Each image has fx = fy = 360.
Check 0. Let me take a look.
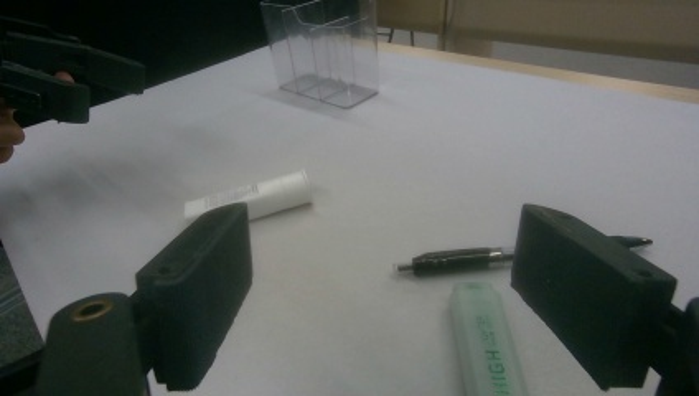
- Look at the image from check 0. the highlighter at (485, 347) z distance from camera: 159 mm.
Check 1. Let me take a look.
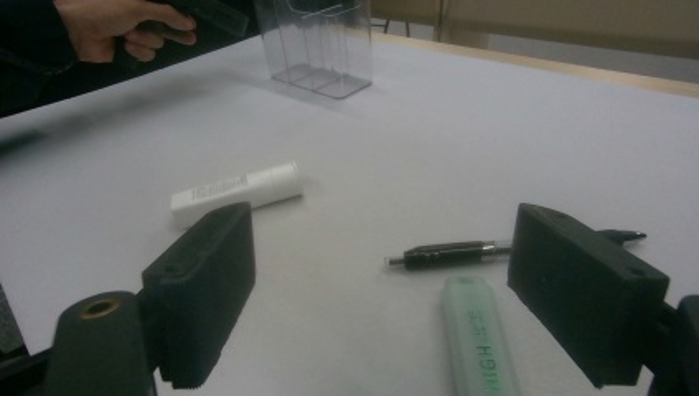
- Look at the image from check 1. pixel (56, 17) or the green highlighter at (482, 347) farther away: Pixel (56, 17).
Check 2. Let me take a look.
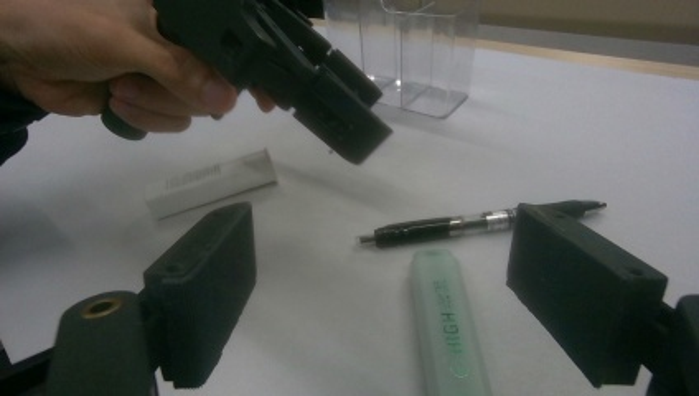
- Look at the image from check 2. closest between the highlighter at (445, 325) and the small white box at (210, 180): The highlighter.
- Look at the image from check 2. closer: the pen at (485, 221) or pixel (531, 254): Pixel (531, 254).
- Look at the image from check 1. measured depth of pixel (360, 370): 166 mm.
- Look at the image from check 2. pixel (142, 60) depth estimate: 168 mm.
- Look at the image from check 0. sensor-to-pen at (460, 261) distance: 210 mm.
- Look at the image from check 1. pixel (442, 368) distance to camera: 164 mm.
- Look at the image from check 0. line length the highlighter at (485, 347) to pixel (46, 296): 260 mm.
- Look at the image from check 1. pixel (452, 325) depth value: 167 mm.
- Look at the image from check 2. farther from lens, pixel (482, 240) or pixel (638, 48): Pixel (638, 48).
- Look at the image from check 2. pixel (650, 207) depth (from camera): 219 mm.
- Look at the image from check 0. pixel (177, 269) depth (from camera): 67 mm.
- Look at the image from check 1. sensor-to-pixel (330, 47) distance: 366 mm.
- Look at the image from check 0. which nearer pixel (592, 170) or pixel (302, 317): Pixel (302, 317).
